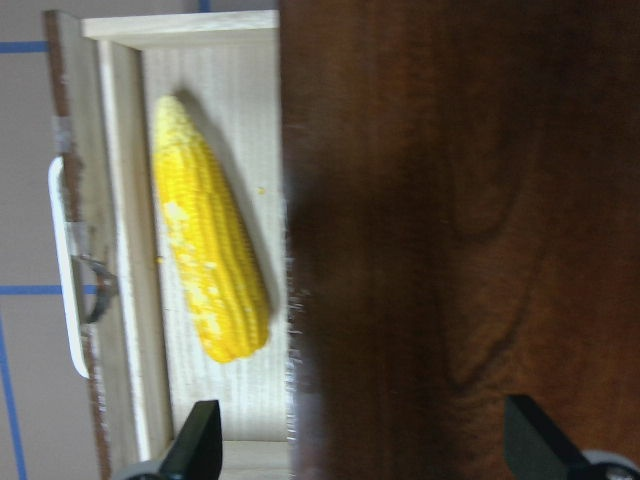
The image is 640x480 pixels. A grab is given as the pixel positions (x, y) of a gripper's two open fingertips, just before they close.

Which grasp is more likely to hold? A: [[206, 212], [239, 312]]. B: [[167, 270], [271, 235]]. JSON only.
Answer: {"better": "B", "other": "too_narrow"}

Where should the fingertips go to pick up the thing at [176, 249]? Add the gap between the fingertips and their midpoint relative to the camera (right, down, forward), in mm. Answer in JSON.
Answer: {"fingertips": [[164, 238], [257, 216]], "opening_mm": 70, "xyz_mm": [-80, -10, 331]}

